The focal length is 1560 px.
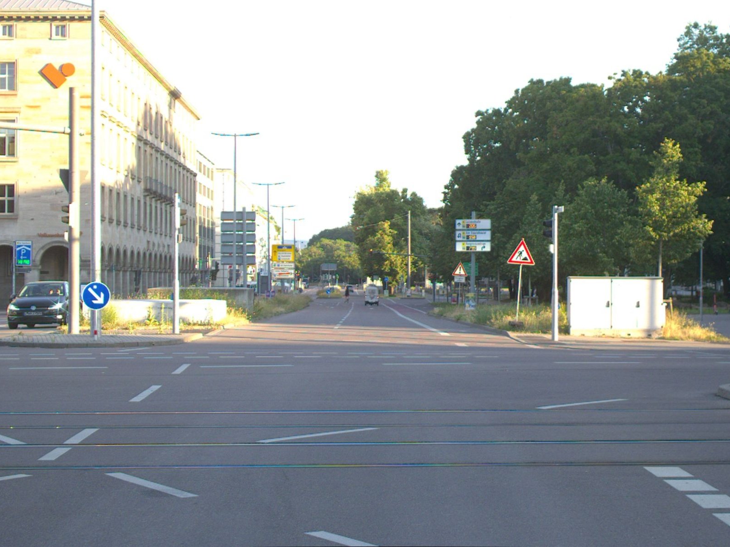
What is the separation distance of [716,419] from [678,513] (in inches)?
250

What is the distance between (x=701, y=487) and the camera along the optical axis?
10.5 m

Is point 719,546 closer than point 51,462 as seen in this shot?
Yes

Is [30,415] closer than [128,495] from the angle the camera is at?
No

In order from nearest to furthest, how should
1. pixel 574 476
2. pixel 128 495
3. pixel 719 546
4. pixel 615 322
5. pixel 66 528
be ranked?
pixel 719 546
pixel 66 528
pixel 128 495
pixel 574 476
pixel 615 322

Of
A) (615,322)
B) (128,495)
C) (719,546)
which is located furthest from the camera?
(615,322)

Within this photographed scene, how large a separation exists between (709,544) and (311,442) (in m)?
5.48

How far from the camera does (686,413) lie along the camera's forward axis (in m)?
16.3

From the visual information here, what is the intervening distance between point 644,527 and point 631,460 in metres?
3.14

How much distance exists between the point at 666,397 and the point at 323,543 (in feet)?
35.9

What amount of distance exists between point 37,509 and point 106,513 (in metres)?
0.46

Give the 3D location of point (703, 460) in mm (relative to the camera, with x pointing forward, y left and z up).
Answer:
(12003, -2598, -1425)

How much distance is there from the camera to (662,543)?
8.30 m

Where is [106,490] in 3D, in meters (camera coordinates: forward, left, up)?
(10.33, 1.70, -1.42)

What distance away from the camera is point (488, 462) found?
1189cm

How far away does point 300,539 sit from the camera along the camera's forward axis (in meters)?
8.50

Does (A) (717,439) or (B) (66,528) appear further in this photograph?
(A) (717,439)

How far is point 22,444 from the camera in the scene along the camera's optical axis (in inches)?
518

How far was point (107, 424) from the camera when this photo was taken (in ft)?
49.4

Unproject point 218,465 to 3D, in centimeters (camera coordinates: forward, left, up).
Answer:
(1174, 110, -143)

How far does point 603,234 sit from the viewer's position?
58363mm

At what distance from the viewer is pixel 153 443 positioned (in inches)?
521

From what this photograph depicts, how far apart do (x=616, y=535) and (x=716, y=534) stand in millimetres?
590
